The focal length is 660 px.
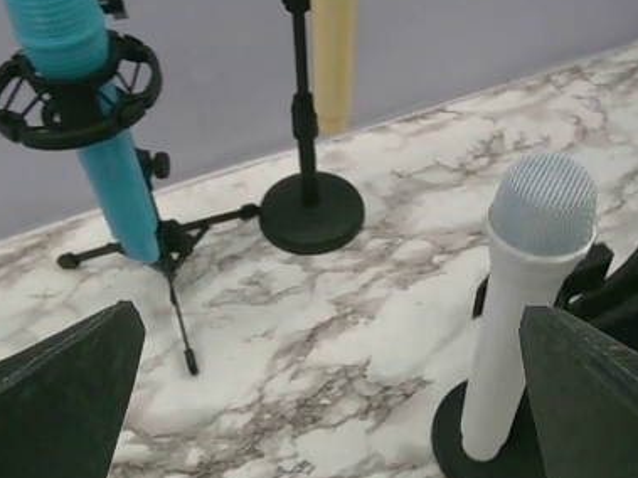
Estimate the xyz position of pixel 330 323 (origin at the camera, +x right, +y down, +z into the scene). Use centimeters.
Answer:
(1.1, 7.7, 60.1)

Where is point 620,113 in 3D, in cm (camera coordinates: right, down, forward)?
(37.1, -15.4, 78.6)

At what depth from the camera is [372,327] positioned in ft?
1.954

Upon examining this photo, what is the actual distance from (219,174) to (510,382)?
447 mm

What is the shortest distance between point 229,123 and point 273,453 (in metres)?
0.359

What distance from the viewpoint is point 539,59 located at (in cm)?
84.5

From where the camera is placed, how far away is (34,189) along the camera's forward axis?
0.676 metres

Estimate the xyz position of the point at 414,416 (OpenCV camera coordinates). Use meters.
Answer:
(0.079, 0.145, 0.534)

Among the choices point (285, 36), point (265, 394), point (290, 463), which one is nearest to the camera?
point (290, 463)

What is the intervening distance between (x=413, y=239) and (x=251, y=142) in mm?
220

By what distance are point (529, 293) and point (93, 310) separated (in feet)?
1.446

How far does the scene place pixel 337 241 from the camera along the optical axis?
65.7 cm

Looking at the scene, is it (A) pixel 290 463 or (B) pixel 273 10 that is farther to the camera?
(B) pixel 273 10

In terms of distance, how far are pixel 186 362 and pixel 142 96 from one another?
0.281 meters

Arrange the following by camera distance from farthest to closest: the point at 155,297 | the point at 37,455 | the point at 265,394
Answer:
the point at 155,297
the point at 265,394
the point at 37,455

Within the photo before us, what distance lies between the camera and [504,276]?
0.314m

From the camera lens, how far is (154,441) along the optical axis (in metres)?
0.534

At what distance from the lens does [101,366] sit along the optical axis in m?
0.129

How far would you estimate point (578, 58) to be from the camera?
87.4 centimetres

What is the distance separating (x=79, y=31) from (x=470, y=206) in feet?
1.485

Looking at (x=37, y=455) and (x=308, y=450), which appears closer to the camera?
(x=37, y=455)

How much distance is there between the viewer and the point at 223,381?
56.7cm
